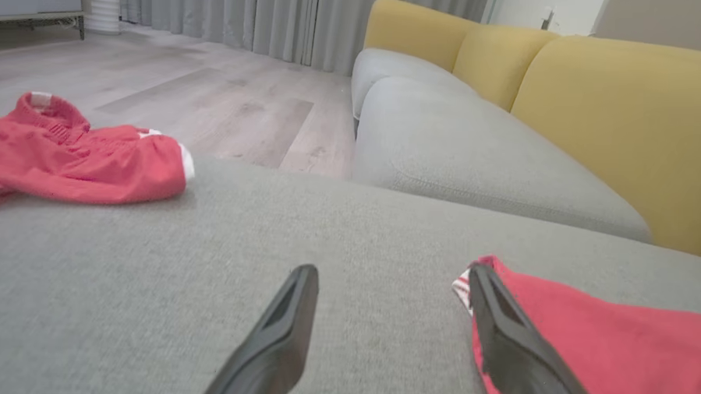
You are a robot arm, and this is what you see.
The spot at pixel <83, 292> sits 218 mm from the camera.
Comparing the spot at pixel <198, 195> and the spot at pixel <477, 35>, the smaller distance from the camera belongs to the spot at pixel <198, 195>.
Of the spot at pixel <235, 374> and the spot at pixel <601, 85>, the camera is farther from the spot at pixel <601, 85>.
